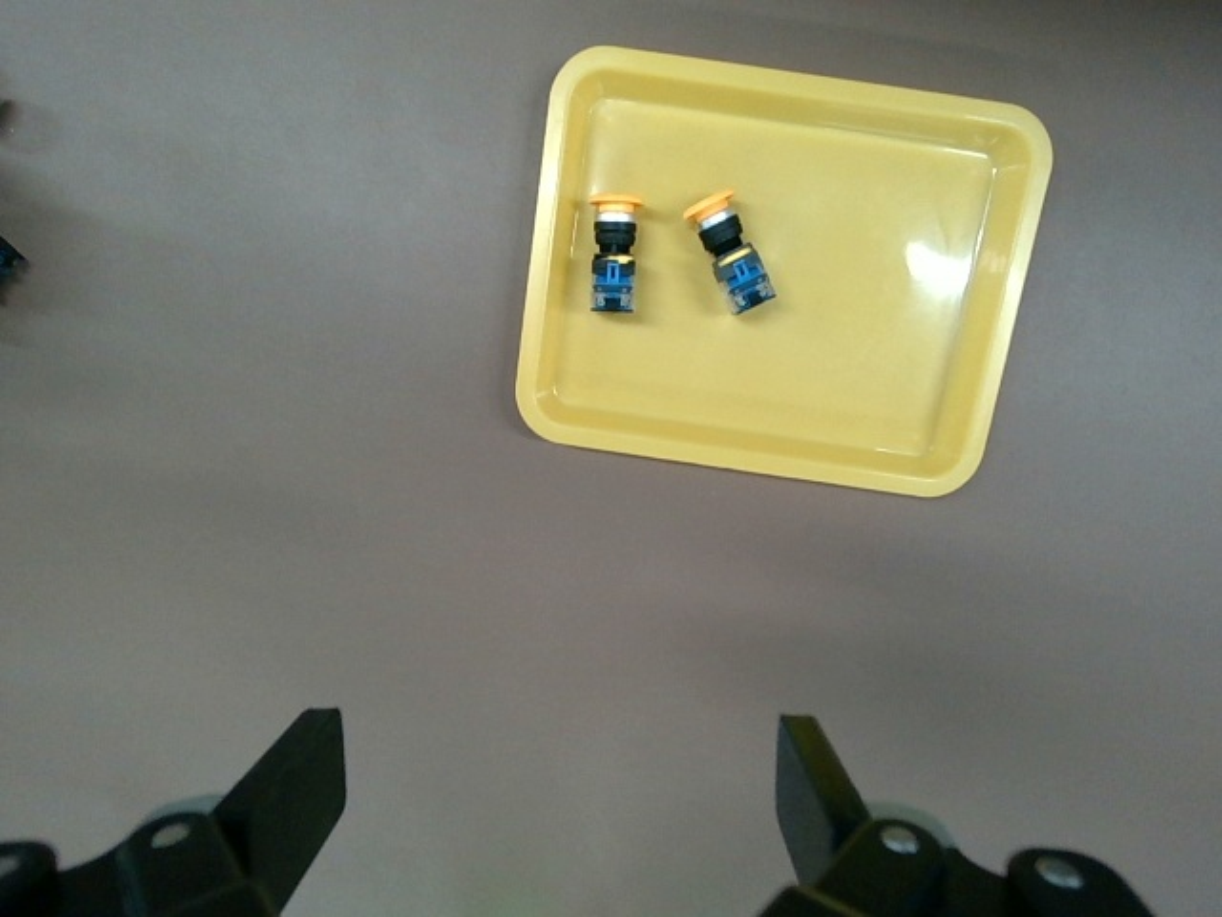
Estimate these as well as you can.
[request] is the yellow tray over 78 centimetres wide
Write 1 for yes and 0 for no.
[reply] 0
